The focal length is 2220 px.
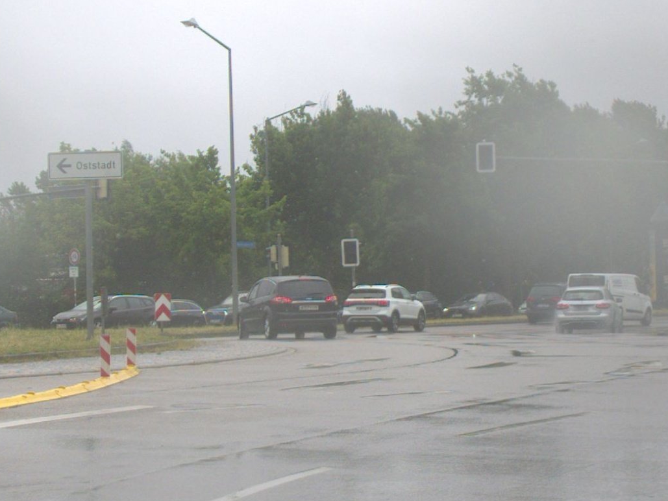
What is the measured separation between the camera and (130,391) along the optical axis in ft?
86.4

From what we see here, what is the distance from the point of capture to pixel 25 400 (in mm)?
22425

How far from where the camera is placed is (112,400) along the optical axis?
77.4 feet

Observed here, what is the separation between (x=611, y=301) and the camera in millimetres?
66689

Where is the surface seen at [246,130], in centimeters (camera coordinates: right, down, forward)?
(-146, -197, 3688)

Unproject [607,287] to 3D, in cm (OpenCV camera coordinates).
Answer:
(822, 112, 6722)

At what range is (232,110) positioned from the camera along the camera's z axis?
3687 centimetres

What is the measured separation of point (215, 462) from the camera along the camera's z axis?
86.6ft

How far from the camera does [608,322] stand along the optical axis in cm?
6704

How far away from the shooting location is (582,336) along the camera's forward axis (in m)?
66.9

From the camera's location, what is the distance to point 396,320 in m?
71.9
